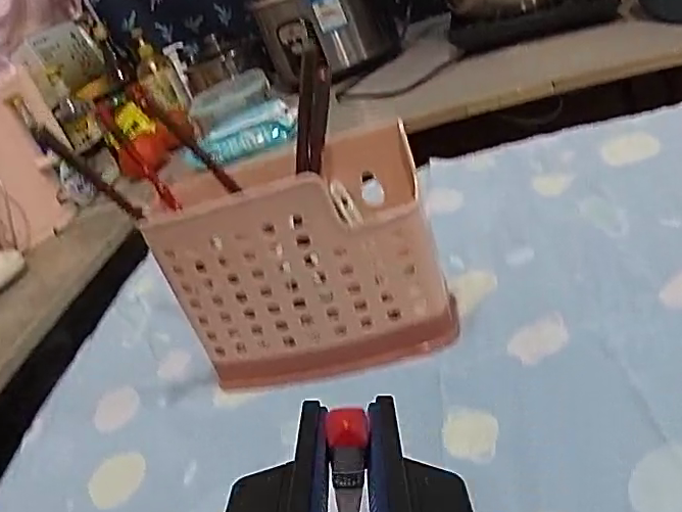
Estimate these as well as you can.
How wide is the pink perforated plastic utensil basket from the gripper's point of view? 18.0 cm
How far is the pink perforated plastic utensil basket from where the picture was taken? 41.6 cm
